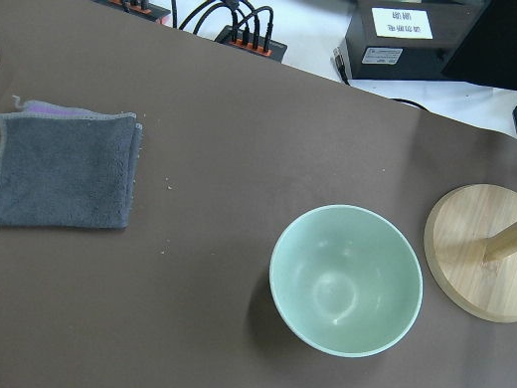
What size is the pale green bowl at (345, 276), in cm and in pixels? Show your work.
Actual size ≈ 13.3 cm
Opposite edges: (269, 281), (422, 281)
Size in pixels = 422 - 269 = 153 px
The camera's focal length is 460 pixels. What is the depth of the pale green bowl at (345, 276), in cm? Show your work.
Depth = focal length × actual size / size in pixels = 460 × 13.3 / 153 = 40.0 cm
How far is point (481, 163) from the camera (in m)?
0.524
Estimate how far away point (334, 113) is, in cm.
51.8
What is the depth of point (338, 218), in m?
0.420
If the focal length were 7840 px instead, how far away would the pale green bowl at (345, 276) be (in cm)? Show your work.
Depth = focal length × actual size / size in pixels = 7840 × 13.3 / 153 = 681.5 cm
